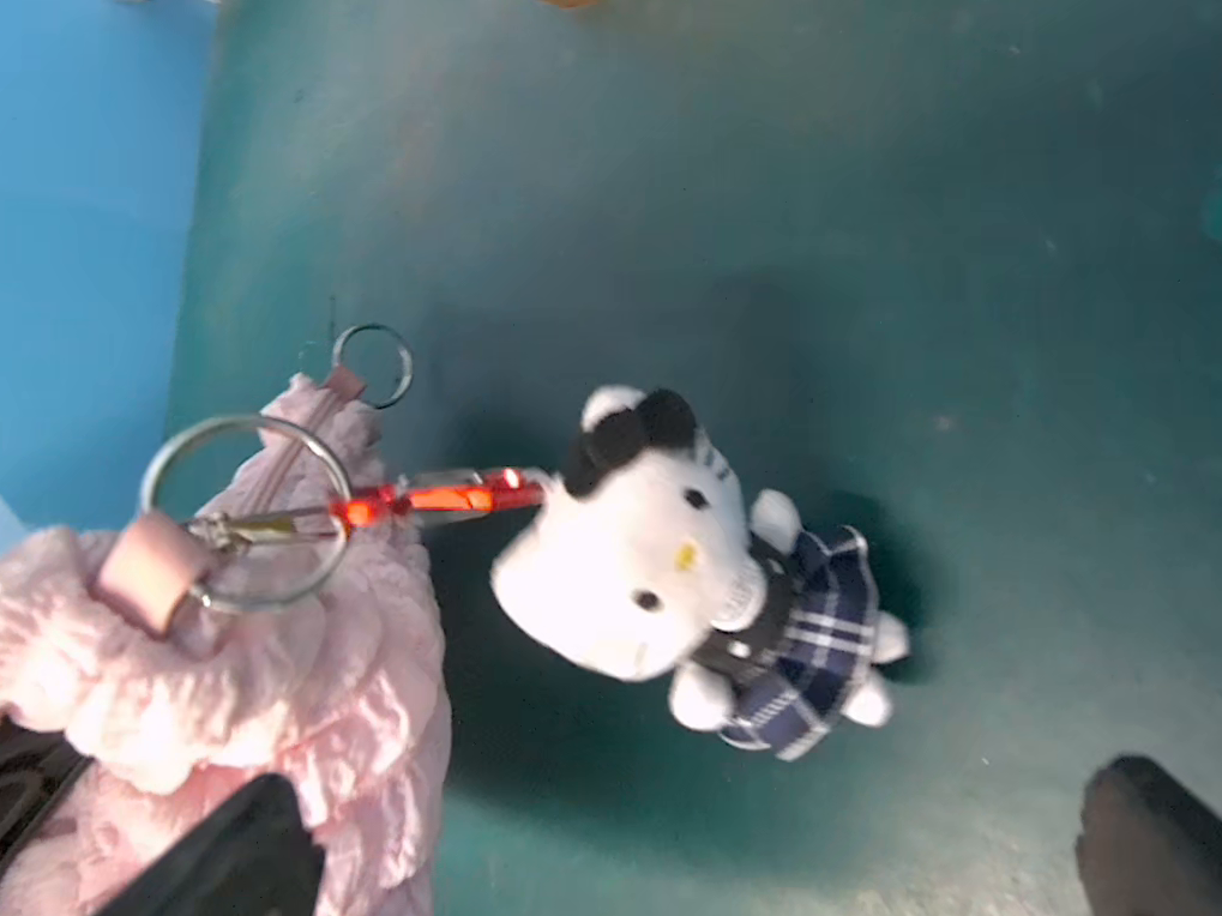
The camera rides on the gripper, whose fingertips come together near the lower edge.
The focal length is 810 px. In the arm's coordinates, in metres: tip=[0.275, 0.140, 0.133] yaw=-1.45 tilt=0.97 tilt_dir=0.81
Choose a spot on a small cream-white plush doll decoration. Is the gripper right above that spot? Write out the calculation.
Small cream-white plush doll decoration: at (670, 562)
Spot straight below the gripper: (1079, 702)
Offset right in the picture ≈ -0.066 m
Offset up in the picture ≈ 0.028 m
Picture right, in the arm's axes = (cos(yaw), sin(yaw)) = (cos(-1.45), sin(-1.45)) = (0.121, -0.993)
Picture up, in the arm's axes = (-sin(yaw), cos(yaw)) = (0.993, 0.121)
Move = offset right · picture right + offset up · picture up = -0.066 · (0.121, -0.993) + 0.028 · (0.993, 0.121) = (0.020, 0.069) m
Goal = tip + move = (0.275, 0.140) + (0.020, 0.069) = (0.295, 0.209) m
Length of the move = √(0.020² + 0.069²) = 0.072 m
Lined up (within 0.02 m)? 0.072 ≥ 0.02, so no
